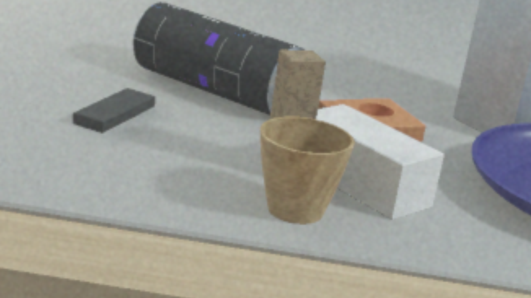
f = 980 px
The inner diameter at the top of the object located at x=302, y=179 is 0.051 m.
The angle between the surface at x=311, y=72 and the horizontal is 90°.
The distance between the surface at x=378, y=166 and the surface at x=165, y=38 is 0.224 m.
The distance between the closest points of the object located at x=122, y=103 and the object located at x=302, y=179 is 0.127 m.
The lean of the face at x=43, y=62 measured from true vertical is 90°.
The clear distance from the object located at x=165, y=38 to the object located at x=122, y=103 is 0.039 m.
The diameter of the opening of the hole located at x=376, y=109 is 0.027 m.
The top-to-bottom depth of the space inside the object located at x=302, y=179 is 0.046 m.
